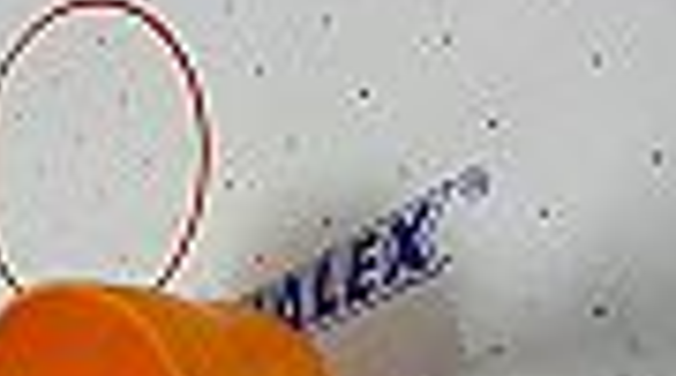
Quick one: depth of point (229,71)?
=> Maybe 21.9 cm.
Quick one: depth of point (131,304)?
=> Maybe 13.5 cm.
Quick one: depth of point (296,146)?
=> Maybe 20.5 cm.
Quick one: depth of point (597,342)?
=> Maybe 16.4 cm.
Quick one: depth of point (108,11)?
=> Maybe 24.5 cm.
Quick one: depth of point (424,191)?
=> Maybe 18.6 cm.
